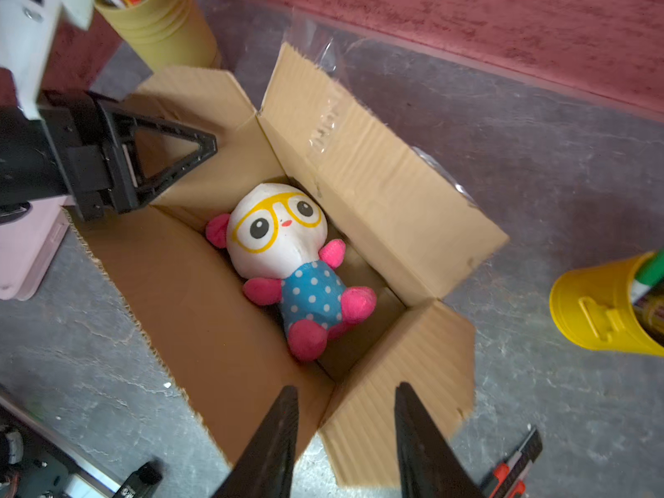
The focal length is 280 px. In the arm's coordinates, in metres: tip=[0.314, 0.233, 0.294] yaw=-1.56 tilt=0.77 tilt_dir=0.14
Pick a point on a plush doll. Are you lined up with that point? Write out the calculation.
Plush doll: pixel (277, 233)
Spot straight below the gripper: (364, 351)
Offset right in the picture ≈ -0.089 m
Offset up in the picture ≈ 0.119 m
Picture right, in the arm's axes = (cos(yaw), sin(yaw)) = (cos(-1.56), sin(-1.56)) = (0.011, -1.000)
Picture up, in the arm's axes = (-sin(yaw), cos(yaw)) = (1.000, 0.011)
Move = offset right × picture right + offset up × picture up = -0.089 × (0.011, -1.000) + 0.119 × (1.000, 0.011) = (0.118, 0.090) m
New position = tip + move = (0.314, 0.233) + (0.118, 0.090) = (0.432, 0.323) m
Distance to move = √(0.118² + 0.090²) = 0.148 m
Lined up (within 0.02 m)? 0.148 ≥ 0.02, so no
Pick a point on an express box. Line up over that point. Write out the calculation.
Express box: pixel (189, 293)
Spot straight below the gripper: (364, 351)
Offset right in the picture ≈ -0.137 m
Offset up in the picture ≈ 0.050 m
Picture right, in the arm's axes = (cos(yaw), sin(yaw)) = (cos(-1.56), sin(-1.56)) = (0.011, -1.000)
Picture up, in the arm's axes = (-sin(yaw), cos(yaw)) = (1.000, 0.011)
Move = offset right × picture right + offset up × picture up = -0.137 × (0.011, -1.000) + 0.050 × (1.000, 0.011) = (0.048, 0.138) m
New position = tip + move = (0.314, 0.233) + (0.048, 0.138) = (0.362, 0.371) m
Distance to move = √(0.048² + 0.138²) = 0.146 m
Already lined up (within 0.02 m)? 0.146 ≥ 0.02, so no
